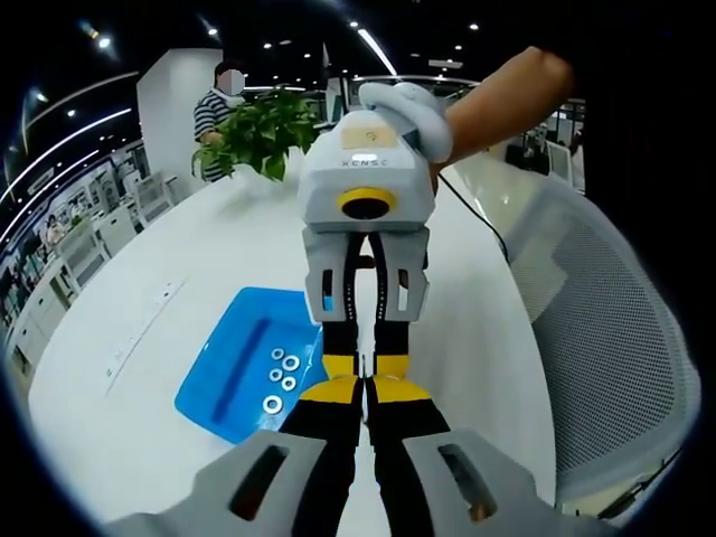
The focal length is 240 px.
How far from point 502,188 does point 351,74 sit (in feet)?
13.945

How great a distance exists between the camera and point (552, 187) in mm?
283

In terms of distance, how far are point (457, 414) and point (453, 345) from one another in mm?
82

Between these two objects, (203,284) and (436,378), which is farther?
(203,284)

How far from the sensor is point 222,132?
0.528 meters

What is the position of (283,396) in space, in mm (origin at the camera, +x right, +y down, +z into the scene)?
(-79, 126, 201)

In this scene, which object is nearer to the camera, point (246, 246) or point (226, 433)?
point (226, 433)

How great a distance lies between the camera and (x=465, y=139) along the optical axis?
19.2 centimetres

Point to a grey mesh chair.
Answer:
[605, 336]

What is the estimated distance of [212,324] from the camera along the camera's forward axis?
0.917ft

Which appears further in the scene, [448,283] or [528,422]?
[448,283]

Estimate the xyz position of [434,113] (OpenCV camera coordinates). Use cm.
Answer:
(3.5, -7.7, 9.4)

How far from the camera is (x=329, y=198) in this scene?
4.06 inches

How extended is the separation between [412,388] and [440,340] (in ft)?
0.573

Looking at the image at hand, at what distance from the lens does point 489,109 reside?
16.8cm

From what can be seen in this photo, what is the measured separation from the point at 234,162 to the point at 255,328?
54.9 centimetres

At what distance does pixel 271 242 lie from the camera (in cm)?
44.4

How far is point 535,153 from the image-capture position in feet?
11.676
